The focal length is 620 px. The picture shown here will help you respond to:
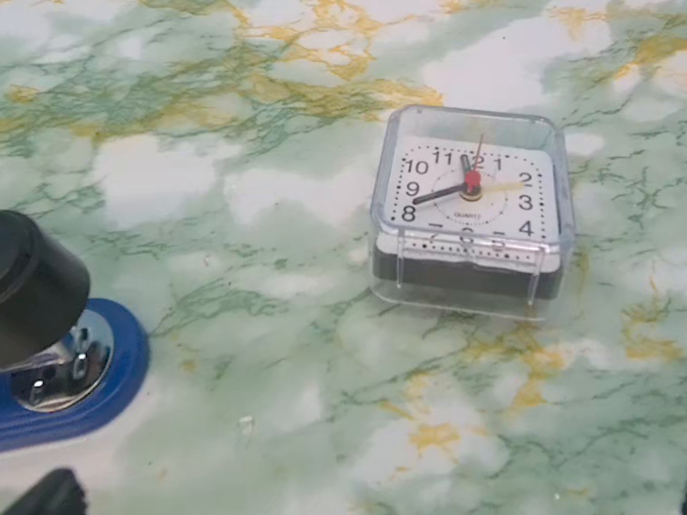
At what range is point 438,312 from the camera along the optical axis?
20.0cm

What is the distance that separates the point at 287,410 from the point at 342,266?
0.05 meters

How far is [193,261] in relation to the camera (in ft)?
0.70

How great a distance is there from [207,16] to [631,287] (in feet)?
0.69

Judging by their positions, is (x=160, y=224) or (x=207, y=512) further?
(x=160, y=224)

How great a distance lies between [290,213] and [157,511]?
94 millimetres

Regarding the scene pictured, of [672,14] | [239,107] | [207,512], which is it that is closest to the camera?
[207,512]

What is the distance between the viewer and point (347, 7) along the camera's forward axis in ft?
0.93

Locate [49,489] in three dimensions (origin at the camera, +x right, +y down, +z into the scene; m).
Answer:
(-0.040, 0.028, 0.091)

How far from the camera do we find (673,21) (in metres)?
0.27

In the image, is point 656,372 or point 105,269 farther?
point 105,269

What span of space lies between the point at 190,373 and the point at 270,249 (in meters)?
0.04

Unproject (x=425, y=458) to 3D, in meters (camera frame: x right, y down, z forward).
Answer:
(0.023, 0.050, 0.179)

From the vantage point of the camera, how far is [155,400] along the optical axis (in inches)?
7.44

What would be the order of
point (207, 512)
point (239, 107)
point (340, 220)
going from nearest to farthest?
point (207, 512) → point (340, 220) → point (239, 107)

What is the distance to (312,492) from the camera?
0.578ft

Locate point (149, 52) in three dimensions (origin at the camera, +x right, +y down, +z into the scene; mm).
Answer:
(-86, -87, 268)

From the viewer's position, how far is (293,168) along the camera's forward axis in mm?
233

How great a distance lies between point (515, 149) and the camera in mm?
197

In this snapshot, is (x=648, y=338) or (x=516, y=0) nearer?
(x=648, y=338)

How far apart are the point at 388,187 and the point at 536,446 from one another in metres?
0.08

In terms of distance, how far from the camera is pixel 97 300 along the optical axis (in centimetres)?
19.7

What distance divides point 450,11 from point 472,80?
45 millimetres
